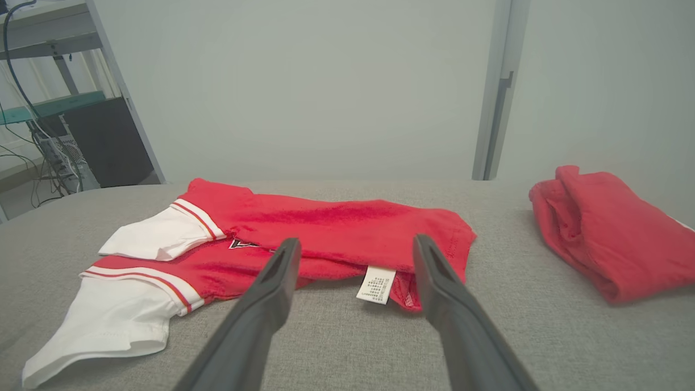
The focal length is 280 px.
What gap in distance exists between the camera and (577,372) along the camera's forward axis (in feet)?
0.550

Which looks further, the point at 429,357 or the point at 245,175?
the point at 245,175

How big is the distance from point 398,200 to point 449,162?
1.344 ft

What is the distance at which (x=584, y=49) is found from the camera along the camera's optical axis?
583 mm

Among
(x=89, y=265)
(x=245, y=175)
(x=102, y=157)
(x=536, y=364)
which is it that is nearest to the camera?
(x=536, y=364)

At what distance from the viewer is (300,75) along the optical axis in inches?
28.06

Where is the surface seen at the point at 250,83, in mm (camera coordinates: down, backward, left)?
(-283, -743, 244)

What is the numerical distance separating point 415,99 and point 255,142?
1.469ft

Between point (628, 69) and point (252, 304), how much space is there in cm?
85.5

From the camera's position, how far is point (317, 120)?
2.482 feet

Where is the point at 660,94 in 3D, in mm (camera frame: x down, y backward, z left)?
(-223, -586, -681)

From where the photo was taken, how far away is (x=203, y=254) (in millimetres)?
293

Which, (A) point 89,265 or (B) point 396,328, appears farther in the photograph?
(A) point 89,265

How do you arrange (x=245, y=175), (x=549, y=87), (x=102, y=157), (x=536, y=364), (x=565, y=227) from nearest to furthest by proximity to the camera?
1. (x=536, y=364)
2. (x=565, y=227)
3. (x=549, y=87)
4. (x=245, y=175)
5. (x=102, y=157)

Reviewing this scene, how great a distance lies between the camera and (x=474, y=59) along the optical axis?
2.076 feet

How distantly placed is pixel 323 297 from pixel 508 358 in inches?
7.80

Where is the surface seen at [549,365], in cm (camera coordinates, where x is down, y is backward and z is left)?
(11.4, -17.4, -13.7)

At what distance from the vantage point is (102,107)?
1485 mm

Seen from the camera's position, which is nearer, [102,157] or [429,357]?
[429,357]

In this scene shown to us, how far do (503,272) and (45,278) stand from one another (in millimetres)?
483

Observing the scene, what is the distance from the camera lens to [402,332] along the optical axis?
0.204m

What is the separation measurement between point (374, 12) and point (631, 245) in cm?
62.0

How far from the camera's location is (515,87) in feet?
2.103
